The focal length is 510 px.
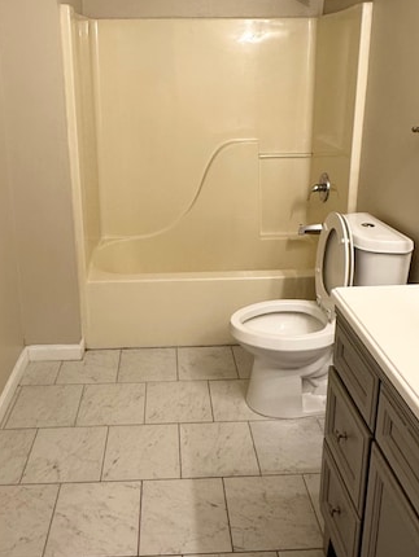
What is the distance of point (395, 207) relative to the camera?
2033 millimetres

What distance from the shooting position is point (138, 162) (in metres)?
2.98

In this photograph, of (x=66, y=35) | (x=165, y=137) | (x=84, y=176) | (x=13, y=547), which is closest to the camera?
(x=13, y=547)

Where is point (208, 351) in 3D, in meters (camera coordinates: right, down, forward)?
(-0.01, 0.36, 2.79)

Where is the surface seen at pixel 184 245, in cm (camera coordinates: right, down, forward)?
(-16, -22, 316)

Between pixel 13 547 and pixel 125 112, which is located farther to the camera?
pixel 125 112

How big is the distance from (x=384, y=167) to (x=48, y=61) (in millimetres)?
1479

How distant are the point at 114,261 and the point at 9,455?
1.28 m

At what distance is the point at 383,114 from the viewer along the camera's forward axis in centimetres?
205

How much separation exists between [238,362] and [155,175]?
3.85 ft

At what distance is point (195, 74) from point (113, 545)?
2.27 m

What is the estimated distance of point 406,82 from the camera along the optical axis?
185 cm

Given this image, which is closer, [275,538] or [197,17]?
[275,538]

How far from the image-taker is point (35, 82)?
6.83ft

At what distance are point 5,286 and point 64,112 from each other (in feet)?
2.68

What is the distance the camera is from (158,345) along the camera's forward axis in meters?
2.81

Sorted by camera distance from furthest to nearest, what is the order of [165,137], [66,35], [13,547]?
[165,137] → [66,35] → [13,547]

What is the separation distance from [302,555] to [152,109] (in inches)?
87.3

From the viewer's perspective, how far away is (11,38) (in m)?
2.00

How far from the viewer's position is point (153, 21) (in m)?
2.66

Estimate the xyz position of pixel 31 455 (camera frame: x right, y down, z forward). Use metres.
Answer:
(-0.69, 0.66, 2.09)

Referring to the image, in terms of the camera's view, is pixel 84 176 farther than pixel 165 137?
No

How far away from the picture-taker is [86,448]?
6.98 feet
